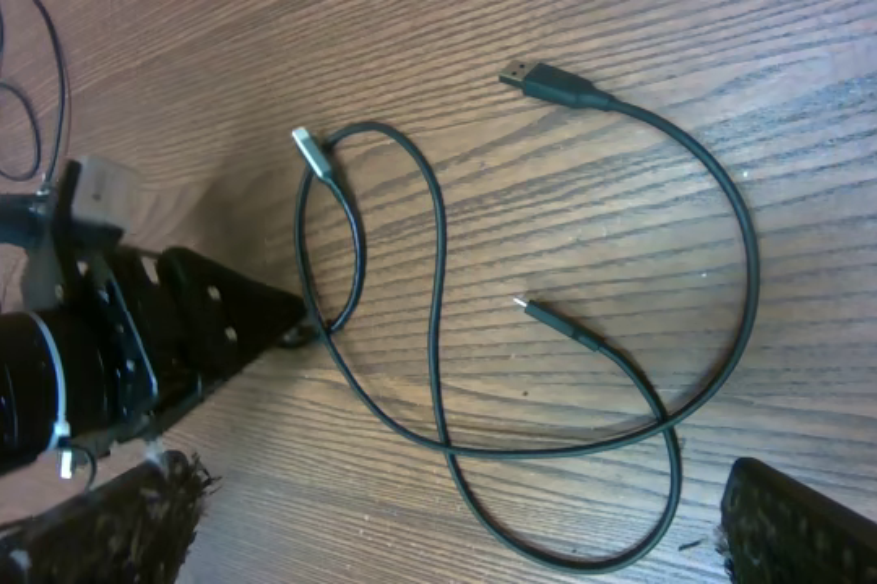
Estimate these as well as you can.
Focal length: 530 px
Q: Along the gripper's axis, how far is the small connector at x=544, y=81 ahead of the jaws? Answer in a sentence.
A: Moving straight along its axis, the tool tip reaches the level of the small connector at x=544, y=81 after 0.164 metres.
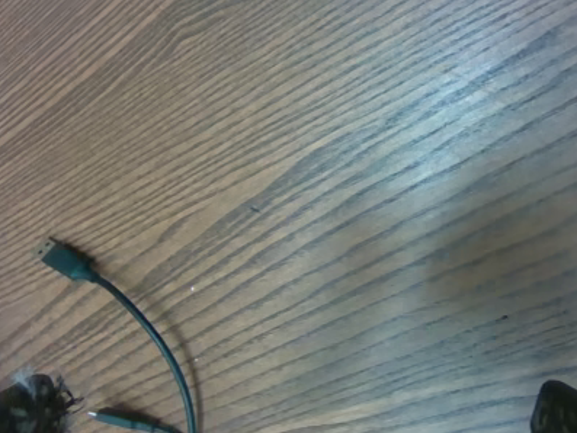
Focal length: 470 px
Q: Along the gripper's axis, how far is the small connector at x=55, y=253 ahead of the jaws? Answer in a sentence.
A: Moving straight along its axis, the tool tip reaches the level of the small connector at x=55, y=253 after 0.173 metres.
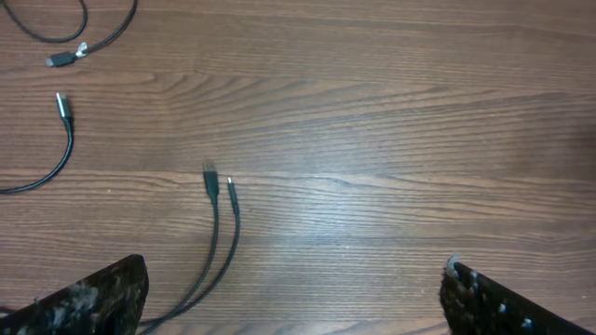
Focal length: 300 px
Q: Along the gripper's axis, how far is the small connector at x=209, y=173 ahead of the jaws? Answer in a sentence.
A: Moving straight along its axis, the tool tip reaches the level of the small connector at x=209, y=173 after 0.236 metres.
